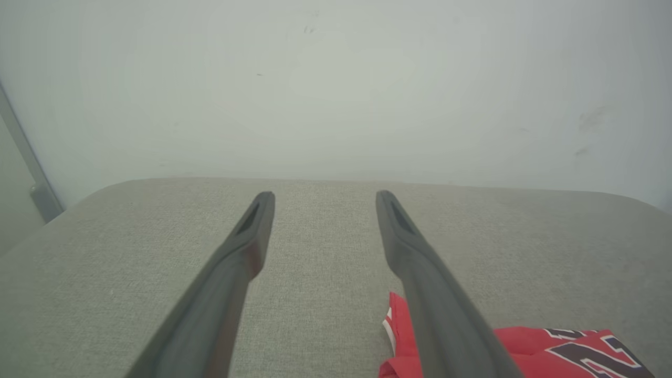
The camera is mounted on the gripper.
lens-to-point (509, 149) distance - 67 centimeters
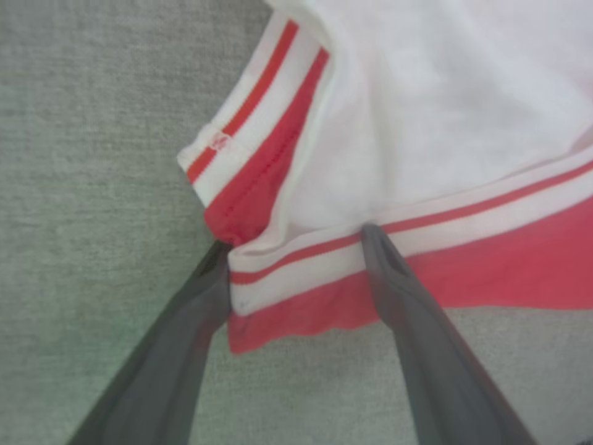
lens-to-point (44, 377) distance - 10 centimeters
